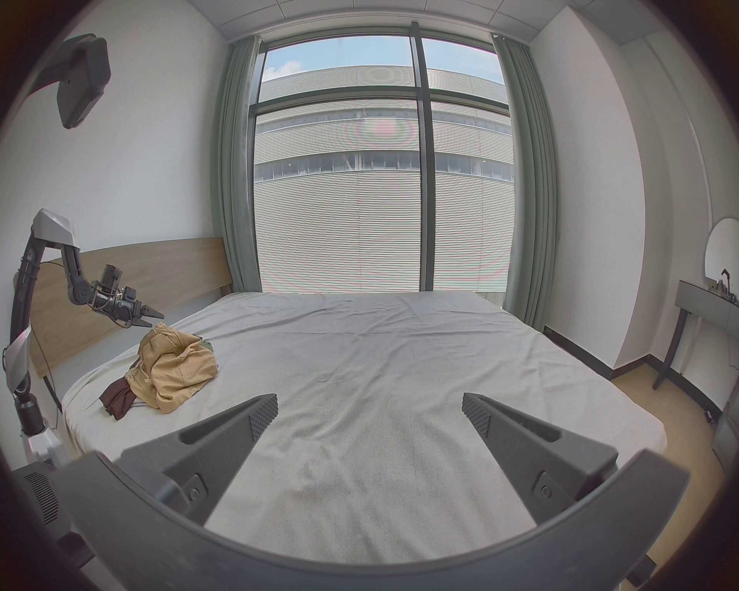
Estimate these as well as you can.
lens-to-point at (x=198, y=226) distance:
3.8 ft.
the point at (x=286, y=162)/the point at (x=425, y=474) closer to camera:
The point at (x=425, y=474).
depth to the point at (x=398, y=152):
4.4 ft.
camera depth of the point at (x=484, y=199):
4.4 ft.
